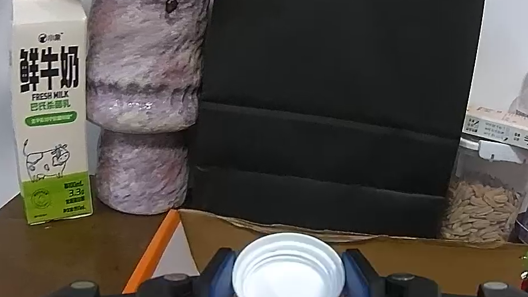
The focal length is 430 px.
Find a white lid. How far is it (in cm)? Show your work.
Position in the image: (288, 281)
Edge pixels: (232, 283), (345, 283)
Size in pixels = 345 - 232 = 113 px
Actual size ~ 3.5 cm
Depth = focal length * actual size / size in pixels = 430 * 3.5 / 113 = 13.3 cm
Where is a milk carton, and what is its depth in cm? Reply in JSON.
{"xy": [50, 104], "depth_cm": 34.5}
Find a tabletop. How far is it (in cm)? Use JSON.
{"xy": [6, 259], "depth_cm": 30.6}
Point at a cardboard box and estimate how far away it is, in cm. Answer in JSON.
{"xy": [445, 261], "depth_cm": 30.9}
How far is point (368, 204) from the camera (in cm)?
41.6
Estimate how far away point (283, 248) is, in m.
0.138
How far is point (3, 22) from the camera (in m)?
0.462
